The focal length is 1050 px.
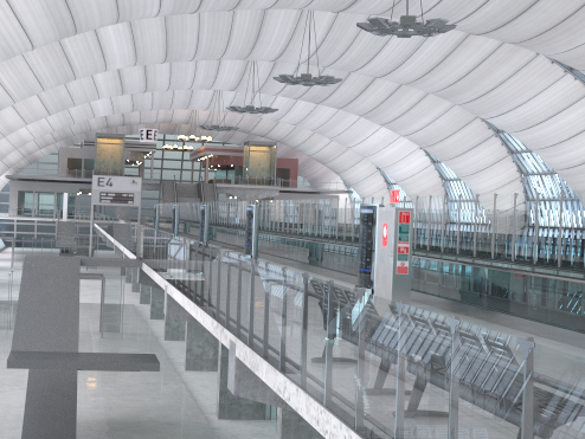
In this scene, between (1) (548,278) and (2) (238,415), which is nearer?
(1) (548,278)

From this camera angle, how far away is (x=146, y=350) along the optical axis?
48400 mm

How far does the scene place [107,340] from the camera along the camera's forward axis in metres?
51.5

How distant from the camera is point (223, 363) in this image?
1332 inches

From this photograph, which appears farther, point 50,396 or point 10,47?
point 10,47

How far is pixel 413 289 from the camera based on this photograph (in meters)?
21.4

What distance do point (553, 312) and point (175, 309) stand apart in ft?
34.1

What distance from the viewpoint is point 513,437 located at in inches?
204

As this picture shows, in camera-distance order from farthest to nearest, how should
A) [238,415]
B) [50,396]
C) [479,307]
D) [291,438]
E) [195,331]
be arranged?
[195,331], [238,415], [50,396], [291,438], [479,307]

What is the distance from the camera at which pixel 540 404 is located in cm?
492

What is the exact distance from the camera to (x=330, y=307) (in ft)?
28.9

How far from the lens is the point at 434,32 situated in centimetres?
4266

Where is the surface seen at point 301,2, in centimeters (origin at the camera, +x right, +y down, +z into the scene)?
(42, -1052, 5095)

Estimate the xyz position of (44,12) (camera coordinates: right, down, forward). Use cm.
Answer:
(-1079, -902, 4501)

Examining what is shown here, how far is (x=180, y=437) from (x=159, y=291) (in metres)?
33.3

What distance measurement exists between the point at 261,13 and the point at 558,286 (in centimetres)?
4967

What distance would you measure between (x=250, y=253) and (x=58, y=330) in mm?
8288

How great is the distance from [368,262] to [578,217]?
4165 mm

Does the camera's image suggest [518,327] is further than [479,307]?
No

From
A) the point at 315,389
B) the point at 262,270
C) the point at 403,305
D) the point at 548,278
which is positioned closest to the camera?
the point at 403,305

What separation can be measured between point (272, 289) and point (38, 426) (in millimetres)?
18551

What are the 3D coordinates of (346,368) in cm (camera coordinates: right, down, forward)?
(42, 116, 824)

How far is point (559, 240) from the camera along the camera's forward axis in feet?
60.8
